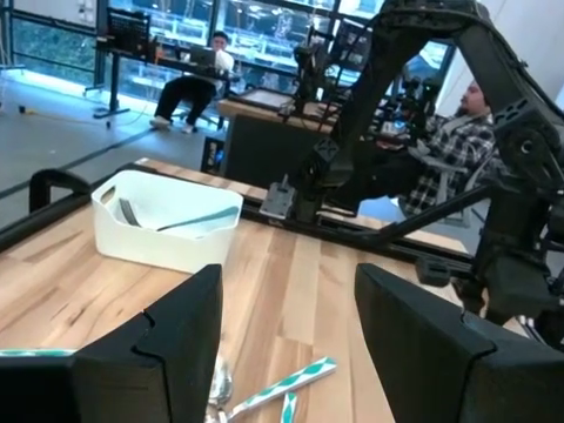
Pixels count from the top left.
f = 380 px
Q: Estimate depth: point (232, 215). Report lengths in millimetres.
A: Somewhere near 582mm.
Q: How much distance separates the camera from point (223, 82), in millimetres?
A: 3806mm from the camera.
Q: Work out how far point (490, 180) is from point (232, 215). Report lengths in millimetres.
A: Roughly 345mm in a straight line.
